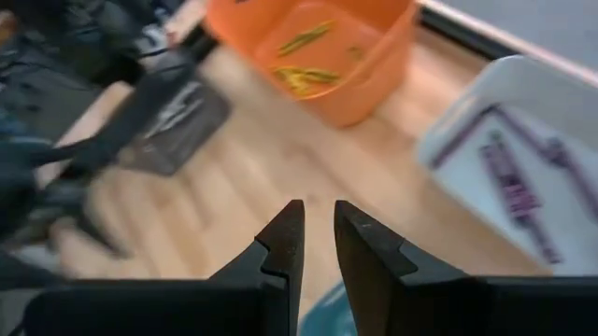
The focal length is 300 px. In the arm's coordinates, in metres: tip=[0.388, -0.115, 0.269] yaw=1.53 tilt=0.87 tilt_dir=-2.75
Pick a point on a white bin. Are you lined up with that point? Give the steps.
White bin: pixel (524, 159)
Going straight down, the gripper lands at: (415, 270)
Gap right in the picture ≈ 0.127 m
Gap up in the picture ≈ 0.106 m
Picture right, in the arm's axes = (cos(yaw), sin(yaw)) = (cos(1.53), sin(1.53)) = (0.041, 0.999)
Picture up, in the arm's axes = (-sin(yaw), cos(yaw)) = (-0.999, 0.041)
Move = gap right × picture right + gap up × picture up = 0.127 × (0.041, 0.999) + 0.106 × (-0.999, 0.041) = (-0.101, 0.131) m
Goal = tip + move = (0.388, -0.115) + (-0.101, 0.131) = (0.287, 0.016) m
Distance to move = √((-0.101)² + 0.131²) = 0.165 m
Lined up (within 0.02 m)? 0.165 ≥ 0.02, so no
